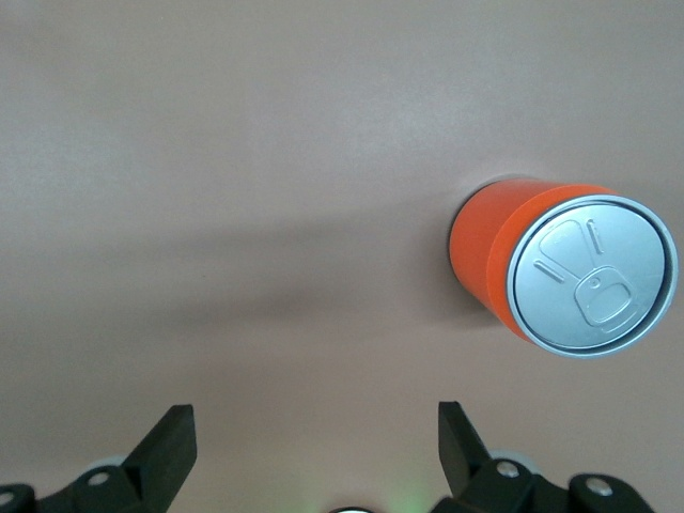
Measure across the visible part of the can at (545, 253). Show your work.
Physical size ≈ 25.1 cm
Opposite edges: (458, 212), (665, 310)
Apparent size = √((665 - 458)² + (310 - 212)²) = 229 px
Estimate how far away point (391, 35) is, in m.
0.538
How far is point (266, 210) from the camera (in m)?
0.591
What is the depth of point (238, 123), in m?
0.565
